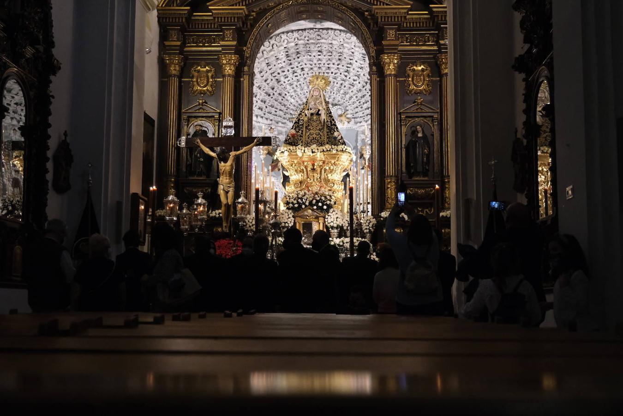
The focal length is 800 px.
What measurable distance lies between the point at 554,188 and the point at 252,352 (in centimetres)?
646

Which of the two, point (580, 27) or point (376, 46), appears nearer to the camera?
point (580, 27)

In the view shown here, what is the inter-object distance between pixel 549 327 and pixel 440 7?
51.9 ft

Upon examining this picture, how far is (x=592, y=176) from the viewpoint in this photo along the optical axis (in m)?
5.43

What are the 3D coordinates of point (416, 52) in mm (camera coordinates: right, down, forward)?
(2388, -3532, 18234)

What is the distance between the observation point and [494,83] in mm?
9922

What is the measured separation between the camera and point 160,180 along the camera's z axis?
17797 millimetres

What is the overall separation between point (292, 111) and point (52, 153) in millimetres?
11569

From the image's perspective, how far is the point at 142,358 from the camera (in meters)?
1.41

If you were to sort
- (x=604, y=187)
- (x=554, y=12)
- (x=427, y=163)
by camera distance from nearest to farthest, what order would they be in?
1. (x=604, y=187)
2. (x=554, y=12)
3. (x=427, y=163)

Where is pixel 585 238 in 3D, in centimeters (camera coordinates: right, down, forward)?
(184, 20, 539)

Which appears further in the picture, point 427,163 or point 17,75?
point 427,163

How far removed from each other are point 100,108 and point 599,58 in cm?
693

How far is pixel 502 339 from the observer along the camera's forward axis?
6.99ft

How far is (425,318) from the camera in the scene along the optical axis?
4.22 m

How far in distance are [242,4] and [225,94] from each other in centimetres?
212

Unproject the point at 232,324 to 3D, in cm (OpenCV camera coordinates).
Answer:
(-30, 44, 303)

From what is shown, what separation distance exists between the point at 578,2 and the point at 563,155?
1.09 meters

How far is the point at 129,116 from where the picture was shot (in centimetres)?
1099

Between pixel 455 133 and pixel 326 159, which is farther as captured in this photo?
pixel 326 159

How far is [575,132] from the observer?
567 cm

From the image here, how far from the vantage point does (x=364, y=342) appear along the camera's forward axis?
1.97 m

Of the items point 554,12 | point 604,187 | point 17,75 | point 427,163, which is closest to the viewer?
point 604,187
